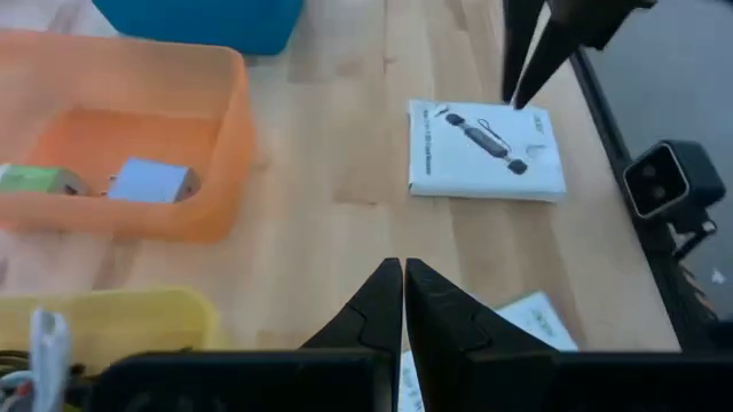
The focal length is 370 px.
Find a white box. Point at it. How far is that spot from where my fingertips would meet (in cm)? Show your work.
Where the fingertips would meet: pixel (404, 274), depth ~ 11.0 cm
White box: pixel (485, 155), depth ~ 28.9 cm
Ahead = object depth - fingertip depth = 28.9 - 11.0 = 17.9 cm
Right of the fingertips ~ 8.0 cm
Down from the fingertips ~ -6.2 cm
Straight-line distance = sqrt(ahead**2 + right**2 + down**2) = sqrt(17.9**2 + 8.0**2 + (-6.2)**2) = 20.6 cm
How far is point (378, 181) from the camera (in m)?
0.291
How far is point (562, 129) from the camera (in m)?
0.328
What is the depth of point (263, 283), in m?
0.248
